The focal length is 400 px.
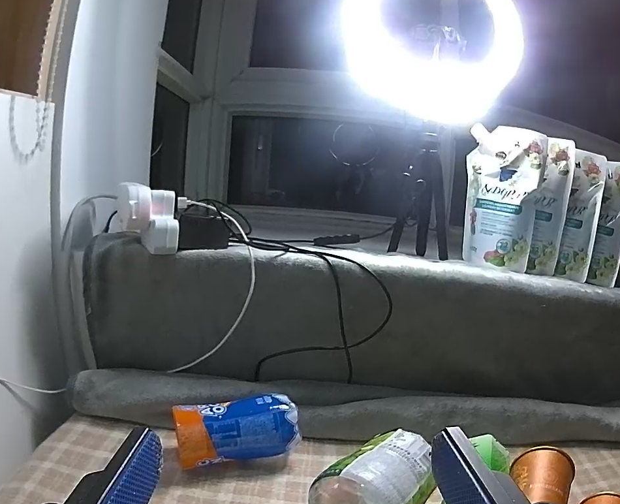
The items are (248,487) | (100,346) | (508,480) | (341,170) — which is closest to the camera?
(508,480)

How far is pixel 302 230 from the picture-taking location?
121.4 centimetres

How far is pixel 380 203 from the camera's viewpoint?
1.26m

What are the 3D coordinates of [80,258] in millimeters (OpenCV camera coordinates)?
(-287, -2, 448)

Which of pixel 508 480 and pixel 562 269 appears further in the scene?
pixel 562 269

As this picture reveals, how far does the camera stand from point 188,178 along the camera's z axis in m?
1.14

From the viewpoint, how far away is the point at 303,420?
42.1 centimetres

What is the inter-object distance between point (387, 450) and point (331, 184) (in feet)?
3.39

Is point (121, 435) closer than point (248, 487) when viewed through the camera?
No

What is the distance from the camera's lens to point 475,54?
20.60 inches

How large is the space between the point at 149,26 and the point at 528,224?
0.74 m

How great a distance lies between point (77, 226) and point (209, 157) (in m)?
0.72

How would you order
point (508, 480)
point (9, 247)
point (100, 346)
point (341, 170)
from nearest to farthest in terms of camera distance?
1. point (508, 480)
2. point (9, 247)
3. point (100, 346)
4. point (341, 170)

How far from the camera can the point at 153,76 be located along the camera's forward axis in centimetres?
70.3

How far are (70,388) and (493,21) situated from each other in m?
0.77

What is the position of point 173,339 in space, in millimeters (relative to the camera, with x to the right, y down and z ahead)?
(-167, 104, 463)

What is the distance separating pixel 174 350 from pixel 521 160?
0.56 metres

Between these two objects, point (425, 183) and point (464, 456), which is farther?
point (425, 183)

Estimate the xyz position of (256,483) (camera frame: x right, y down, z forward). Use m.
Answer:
(-0.051, 0.220, 0.337)

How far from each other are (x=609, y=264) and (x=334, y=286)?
1.642 ft

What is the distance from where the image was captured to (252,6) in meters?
1.09

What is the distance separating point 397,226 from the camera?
21.81 inches

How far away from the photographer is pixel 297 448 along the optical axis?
0.40 m
